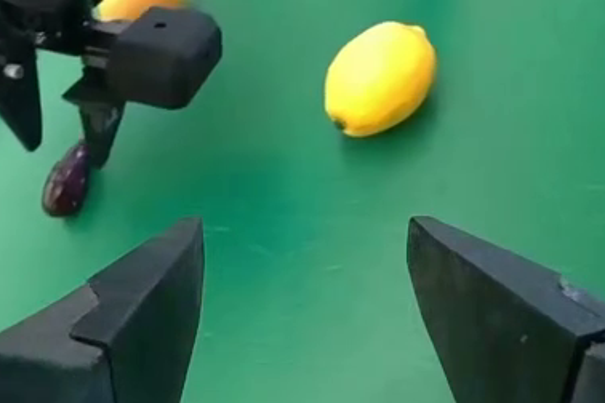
<question>Going by the photo, to move the dark purple eggplant to where the yellow fruit seen at <380, 74> is, would you go right or left?</question>
<answer>Right.</answer>
<question>Quick one: the yellow fruit seen at <380, 74> narrower than 14 cm? Yes or no?</question>
<answer>Yes.</answer>
<question>The dark purple eggplant remains still. In the picture, must the yellow fruit seen at <380, 74> travel down or up to get to it?</question>
<answer>Down.</answer>
